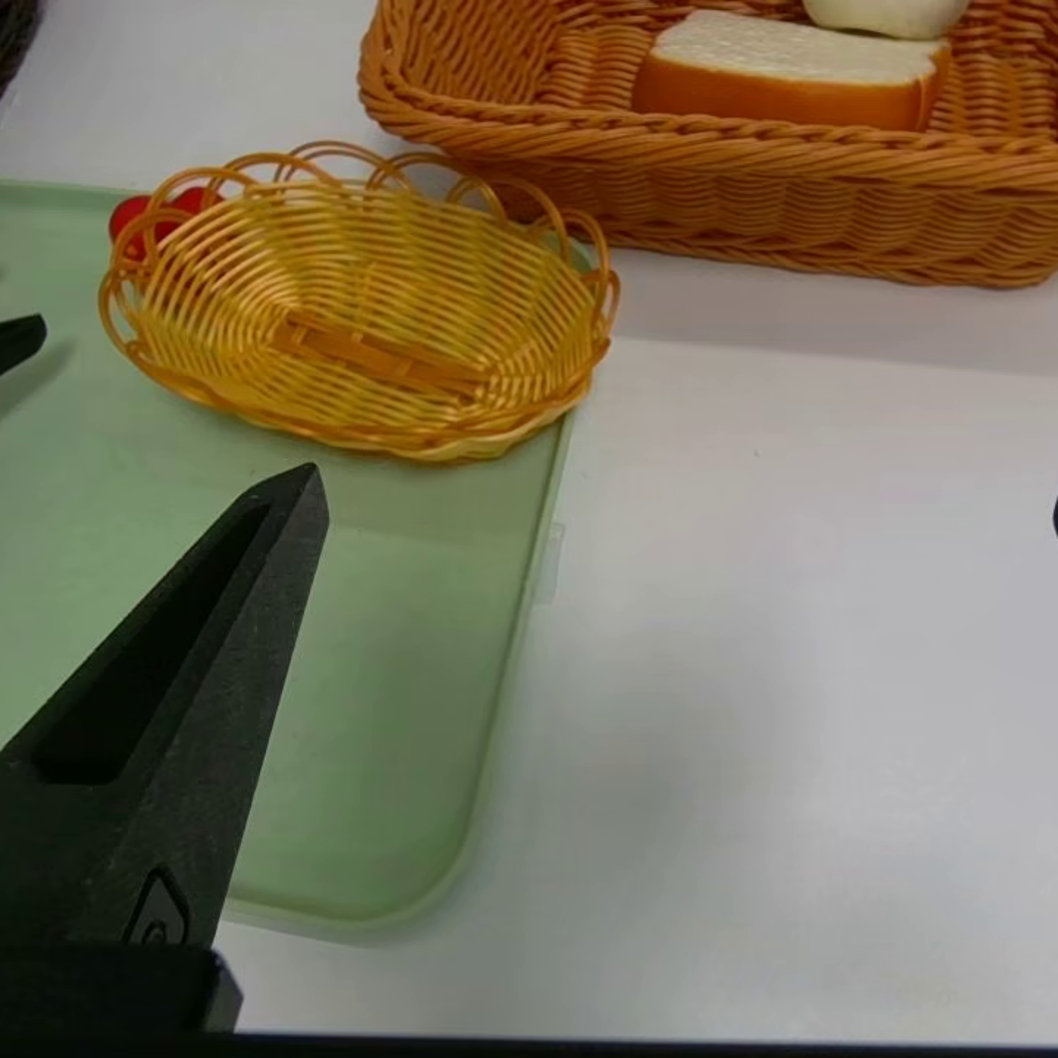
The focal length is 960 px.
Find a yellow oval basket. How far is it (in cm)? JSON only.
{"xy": [363, 309], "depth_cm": 36.4}
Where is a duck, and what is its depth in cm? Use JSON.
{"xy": [131, 215], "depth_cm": 36.2}
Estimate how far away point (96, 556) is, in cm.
34.2
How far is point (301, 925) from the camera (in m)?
0.279
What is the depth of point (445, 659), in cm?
31.6
